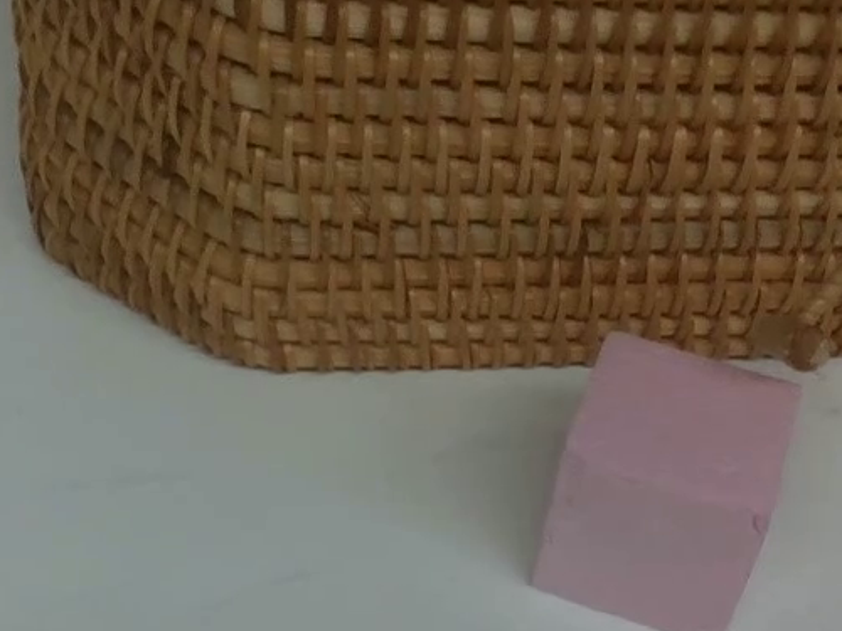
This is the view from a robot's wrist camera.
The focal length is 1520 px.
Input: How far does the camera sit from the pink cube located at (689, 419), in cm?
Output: Roughly 25 centimetres.
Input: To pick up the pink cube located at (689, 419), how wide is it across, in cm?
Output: roughly 3 centimetres
